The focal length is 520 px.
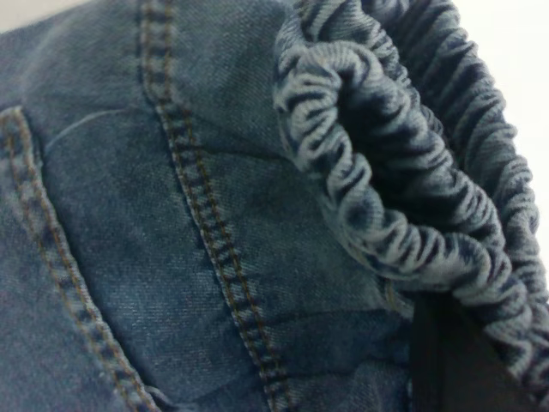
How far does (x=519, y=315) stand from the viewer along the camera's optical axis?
0.11 metres

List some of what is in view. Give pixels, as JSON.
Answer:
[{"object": "waistband", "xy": [429, 172]}]

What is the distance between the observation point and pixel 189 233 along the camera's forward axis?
0.15 meters

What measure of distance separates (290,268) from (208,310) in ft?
0.09

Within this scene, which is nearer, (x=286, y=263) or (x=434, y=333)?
(x=434, y=333)

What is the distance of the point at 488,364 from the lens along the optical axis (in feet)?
0.31

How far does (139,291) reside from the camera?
5.89 inches

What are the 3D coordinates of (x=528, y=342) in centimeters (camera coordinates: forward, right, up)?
(10.3, 4.8, -2.5)

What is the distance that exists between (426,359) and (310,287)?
0.156 ft

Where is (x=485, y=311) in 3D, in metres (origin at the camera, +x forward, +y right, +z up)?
(0.117, 0.045, -0.022)

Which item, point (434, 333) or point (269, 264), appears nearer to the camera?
point (434, 333)

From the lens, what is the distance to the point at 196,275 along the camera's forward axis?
5.95 inches

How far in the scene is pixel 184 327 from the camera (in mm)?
151

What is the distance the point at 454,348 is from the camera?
10.0 centimetres

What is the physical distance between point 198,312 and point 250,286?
0.65 inches

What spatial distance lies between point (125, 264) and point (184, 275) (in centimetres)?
1.7

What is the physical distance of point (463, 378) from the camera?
9.0cm
